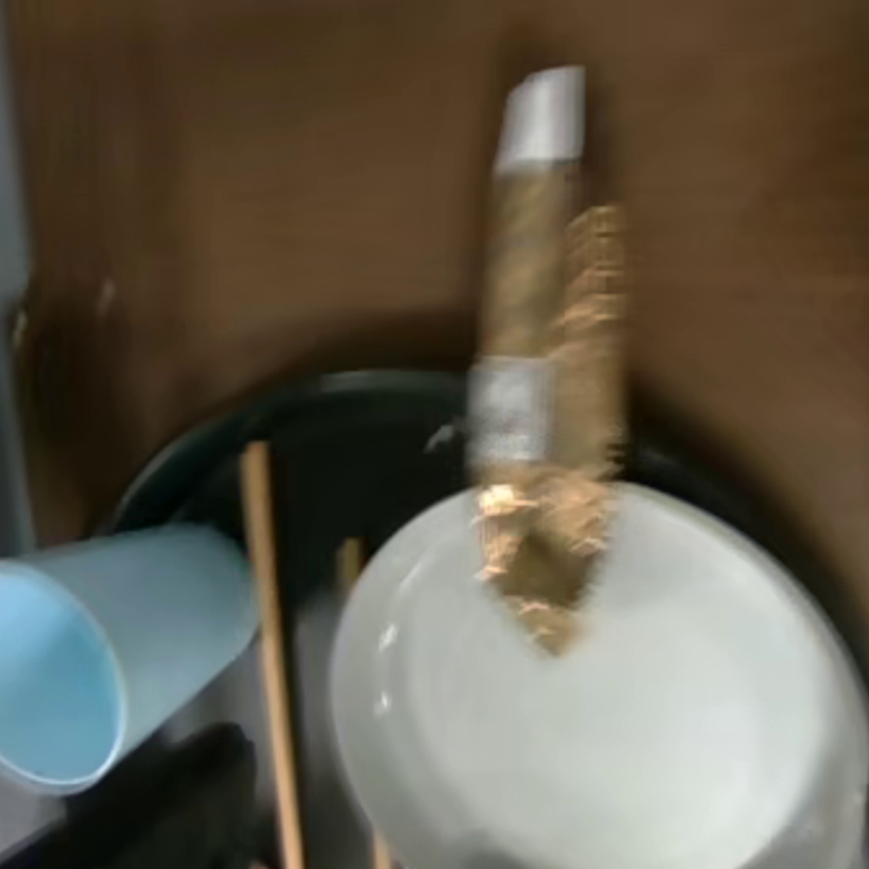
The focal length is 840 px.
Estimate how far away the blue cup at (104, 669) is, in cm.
27.5
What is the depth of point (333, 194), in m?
0.294
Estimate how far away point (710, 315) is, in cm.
26.1
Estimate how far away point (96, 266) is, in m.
0.332
